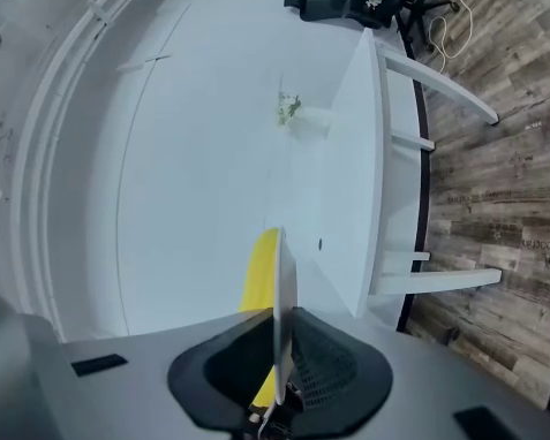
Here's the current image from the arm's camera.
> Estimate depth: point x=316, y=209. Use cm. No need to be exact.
I'd estimate 101 centimeters.
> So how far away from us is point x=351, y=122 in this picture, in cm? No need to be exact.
That's 56 centimeters.
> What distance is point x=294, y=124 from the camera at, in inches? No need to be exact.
The camera is 39 inches from point x=294, y=124.
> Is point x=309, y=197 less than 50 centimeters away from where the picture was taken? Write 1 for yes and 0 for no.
0
